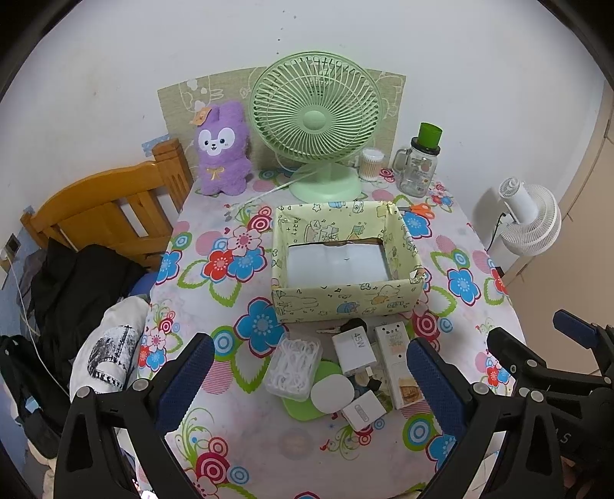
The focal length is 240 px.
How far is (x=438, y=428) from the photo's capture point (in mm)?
241

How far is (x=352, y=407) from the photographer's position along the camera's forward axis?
25.1 cm

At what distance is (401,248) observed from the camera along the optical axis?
1.085ft

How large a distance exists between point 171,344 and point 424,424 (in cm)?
39.8

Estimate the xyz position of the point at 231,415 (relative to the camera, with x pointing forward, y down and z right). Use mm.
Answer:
(260, 198, -105)

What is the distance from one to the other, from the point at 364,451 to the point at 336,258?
309 mm

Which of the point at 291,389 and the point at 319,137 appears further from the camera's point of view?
the point at 319,137

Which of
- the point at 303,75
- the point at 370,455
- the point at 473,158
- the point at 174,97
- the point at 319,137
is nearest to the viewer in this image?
the point at 370,455

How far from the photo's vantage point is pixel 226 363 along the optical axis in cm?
30.4

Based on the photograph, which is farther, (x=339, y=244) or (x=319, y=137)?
(x=339, y=244)

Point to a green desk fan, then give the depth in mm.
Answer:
(316, 123), 307 mm

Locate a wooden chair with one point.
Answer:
[107,214]

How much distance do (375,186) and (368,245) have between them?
0.697ft

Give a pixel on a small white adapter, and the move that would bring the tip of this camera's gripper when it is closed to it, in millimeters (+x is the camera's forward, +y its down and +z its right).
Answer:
[363,410], offset (117, 141, 68)

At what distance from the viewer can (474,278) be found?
1.274ft

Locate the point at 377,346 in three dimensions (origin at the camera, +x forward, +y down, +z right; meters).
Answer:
(0.316, 0.113, 0.097)

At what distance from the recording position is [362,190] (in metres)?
0.535

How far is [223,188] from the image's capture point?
50.4 centimetres

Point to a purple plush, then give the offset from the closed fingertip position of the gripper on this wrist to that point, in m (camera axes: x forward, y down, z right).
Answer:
(222, 149), offset (0.310, -0.292, -0.188)

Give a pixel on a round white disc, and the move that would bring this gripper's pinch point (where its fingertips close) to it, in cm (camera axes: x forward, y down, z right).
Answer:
[332, 392], offset (13.2, 12.0, 2.9)

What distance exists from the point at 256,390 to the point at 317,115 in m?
0.400

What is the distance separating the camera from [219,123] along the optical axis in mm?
422

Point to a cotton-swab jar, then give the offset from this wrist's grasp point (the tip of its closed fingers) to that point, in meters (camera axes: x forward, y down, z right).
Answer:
[371, 164], offset (0.389, -0.286, 0.151)
